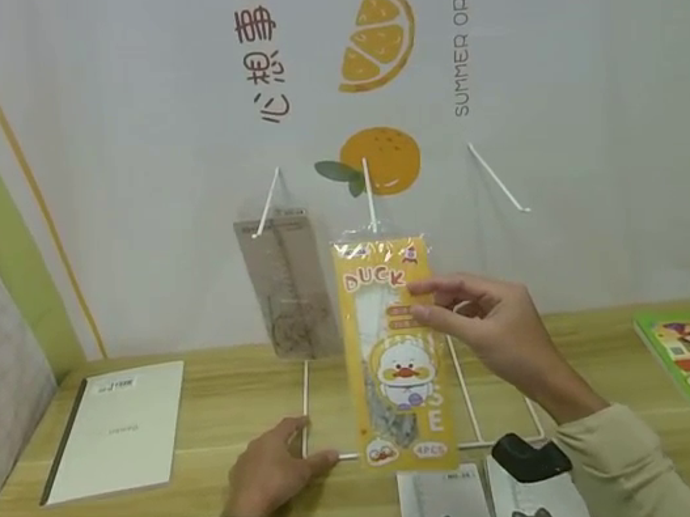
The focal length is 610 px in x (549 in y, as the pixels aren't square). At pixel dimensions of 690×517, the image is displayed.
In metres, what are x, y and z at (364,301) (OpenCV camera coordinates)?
(0.017, 0.040, 0.536)

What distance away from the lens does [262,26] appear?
0.611 metres

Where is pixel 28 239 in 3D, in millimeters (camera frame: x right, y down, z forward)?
(-363, -23, 681)

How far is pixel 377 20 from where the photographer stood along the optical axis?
23.91 inches

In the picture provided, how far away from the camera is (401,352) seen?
0.536 meters

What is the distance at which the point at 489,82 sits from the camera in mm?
669

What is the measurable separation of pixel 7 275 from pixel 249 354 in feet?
1.105

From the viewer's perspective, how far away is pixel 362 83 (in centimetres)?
65.4

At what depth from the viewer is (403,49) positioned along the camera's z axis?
63.0 centimetres

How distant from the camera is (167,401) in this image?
0.789m

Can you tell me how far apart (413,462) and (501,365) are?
132mm

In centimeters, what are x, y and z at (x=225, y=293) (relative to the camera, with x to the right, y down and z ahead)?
(-16.8, 5.4, 86.1)

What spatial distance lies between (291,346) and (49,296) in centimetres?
30.7

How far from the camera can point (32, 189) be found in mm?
651

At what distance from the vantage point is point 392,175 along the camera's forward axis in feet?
2.425

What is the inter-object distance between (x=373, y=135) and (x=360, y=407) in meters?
0.338
